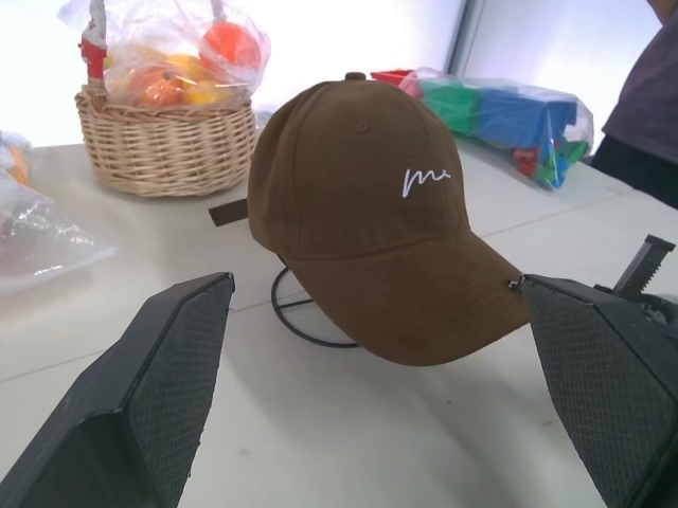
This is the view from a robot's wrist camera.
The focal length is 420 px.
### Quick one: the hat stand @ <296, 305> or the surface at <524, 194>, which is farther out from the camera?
The surface at <524, 194>, by depth.

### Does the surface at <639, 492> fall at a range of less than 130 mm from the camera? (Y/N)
Y.

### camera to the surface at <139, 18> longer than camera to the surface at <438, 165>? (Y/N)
Y.

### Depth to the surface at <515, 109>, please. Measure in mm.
Approximately 645 mm.

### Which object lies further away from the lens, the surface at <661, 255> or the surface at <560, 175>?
the surface at <560, 175>

